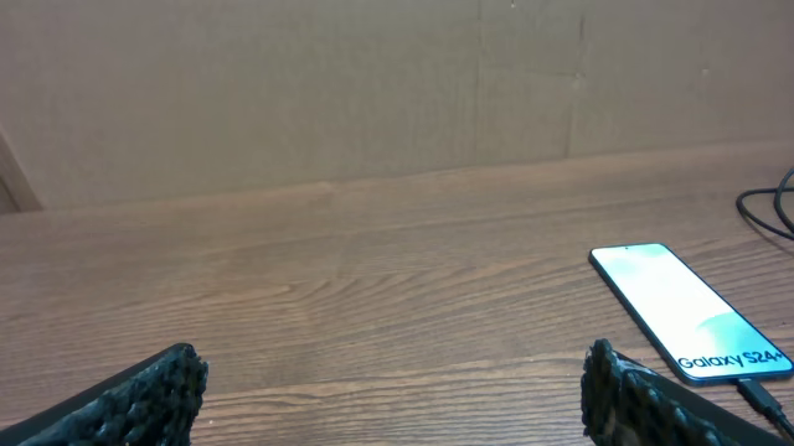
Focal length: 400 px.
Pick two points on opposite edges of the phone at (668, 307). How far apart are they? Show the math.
Real size ≈ 15.5 cm
Edges: (603, 248), (745, 377)
Size in pixels = sqrt((745 - 603)^2 + (377 - 248)^2) = 192 px
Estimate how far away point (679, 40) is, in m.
0.568
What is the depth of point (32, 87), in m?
0.537
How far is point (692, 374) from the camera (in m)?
0.269
